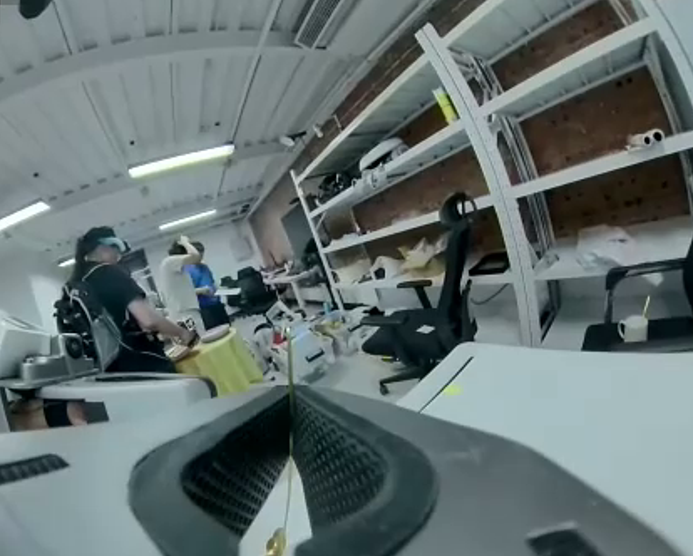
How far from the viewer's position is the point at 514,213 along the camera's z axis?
47.33 inches

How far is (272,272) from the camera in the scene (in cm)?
516.5

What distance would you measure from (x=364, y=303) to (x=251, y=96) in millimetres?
3019

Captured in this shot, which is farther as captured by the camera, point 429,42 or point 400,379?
point 400,379

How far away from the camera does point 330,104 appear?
2.65 m

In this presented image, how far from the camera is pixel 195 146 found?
2.70 metres

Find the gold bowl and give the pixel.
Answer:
(275,548)

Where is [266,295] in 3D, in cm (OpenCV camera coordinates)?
(-146.9, 34.2, 455.8)

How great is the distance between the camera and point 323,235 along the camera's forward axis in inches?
127.53

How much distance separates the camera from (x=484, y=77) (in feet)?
4.61

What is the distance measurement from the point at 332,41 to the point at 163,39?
1.33 metres

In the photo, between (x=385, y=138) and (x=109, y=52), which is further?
(x=385, y=138)

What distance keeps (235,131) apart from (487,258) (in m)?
3.17

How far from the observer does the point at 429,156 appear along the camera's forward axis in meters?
1.92

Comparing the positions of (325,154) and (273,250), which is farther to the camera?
(273,250)

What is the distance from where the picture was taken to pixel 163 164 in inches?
84.53

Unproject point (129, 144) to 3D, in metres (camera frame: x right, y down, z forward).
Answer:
(-2.378, -1.509, 1.968)

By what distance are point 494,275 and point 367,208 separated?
6.117 feet
